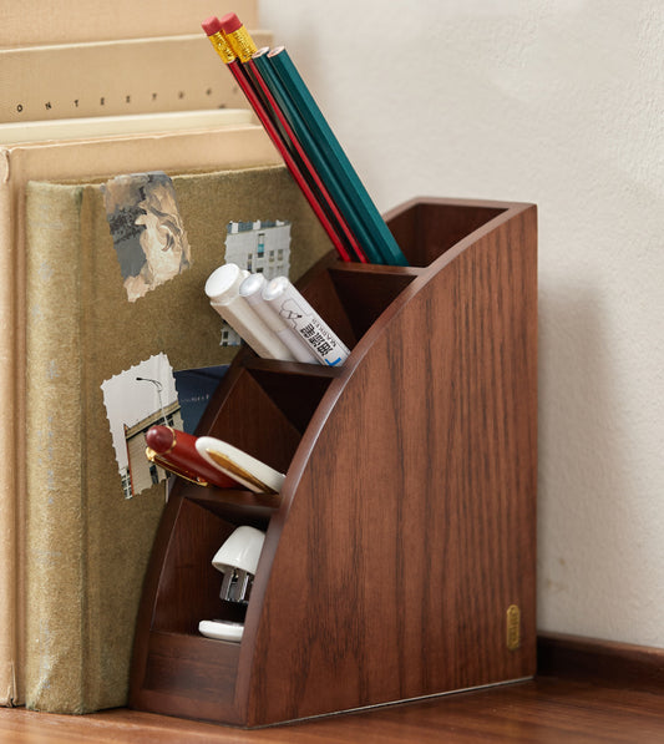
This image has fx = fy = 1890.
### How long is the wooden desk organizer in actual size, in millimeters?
237

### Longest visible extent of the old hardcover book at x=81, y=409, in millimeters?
217

